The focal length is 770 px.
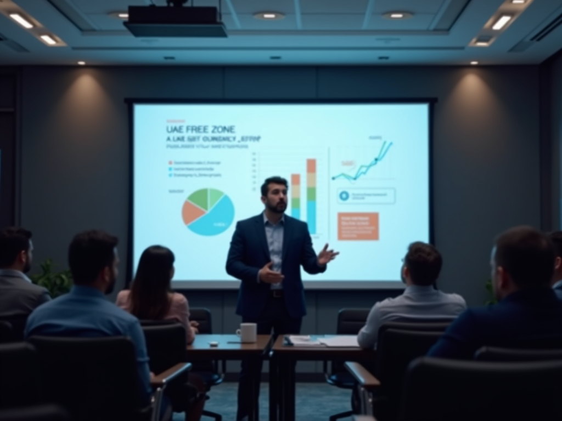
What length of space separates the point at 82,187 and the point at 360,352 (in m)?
5.13

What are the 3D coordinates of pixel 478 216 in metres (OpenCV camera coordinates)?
(2.06, 0.07, 8.06)

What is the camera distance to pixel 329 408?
6.49 meters

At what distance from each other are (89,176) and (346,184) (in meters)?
2.71

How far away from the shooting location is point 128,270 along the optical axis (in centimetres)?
802

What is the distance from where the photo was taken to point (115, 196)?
812 centimetres

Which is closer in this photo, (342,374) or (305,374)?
(342,374)

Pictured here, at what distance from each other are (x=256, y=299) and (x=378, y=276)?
2.94m

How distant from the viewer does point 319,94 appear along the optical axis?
26.6ft

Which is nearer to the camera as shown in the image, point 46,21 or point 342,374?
point 342,374

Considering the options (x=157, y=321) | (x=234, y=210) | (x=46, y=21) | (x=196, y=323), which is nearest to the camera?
(x=157, y=321)

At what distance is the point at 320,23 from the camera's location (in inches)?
271

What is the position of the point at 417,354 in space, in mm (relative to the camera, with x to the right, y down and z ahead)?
(574, 604, 3240)

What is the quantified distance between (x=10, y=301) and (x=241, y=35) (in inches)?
155

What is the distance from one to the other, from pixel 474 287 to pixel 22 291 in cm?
525

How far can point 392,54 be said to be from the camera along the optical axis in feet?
25.4

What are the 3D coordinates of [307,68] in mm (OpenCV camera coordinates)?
(281, -1499, 8164)

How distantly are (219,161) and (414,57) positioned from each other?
2256 mm

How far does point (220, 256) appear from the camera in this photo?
7.93 m

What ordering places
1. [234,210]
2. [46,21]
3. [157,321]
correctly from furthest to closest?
1. [234,210]
2. [46,21]
3. [157,321]

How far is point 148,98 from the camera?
8078 millimetres

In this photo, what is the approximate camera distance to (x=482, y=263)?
8031 millimetres

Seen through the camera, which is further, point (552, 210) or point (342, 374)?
point (552, 210)
